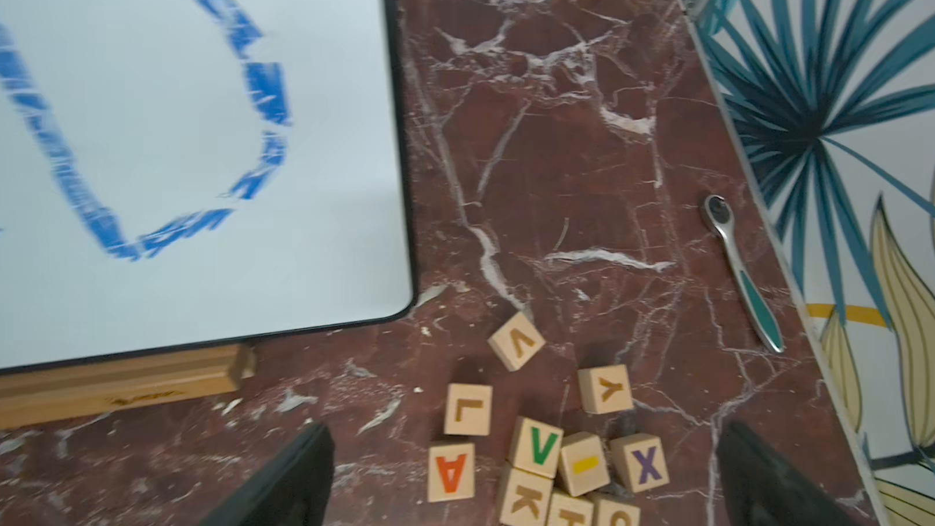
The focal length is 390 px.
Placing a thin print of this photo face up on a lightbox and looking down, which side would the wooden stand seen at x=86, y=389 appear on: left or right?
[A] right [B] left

B

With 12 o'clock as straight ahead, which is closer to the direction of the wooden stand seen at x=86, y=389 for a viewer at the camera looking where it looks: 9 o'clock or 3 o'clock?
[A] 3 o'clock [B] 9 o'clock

B

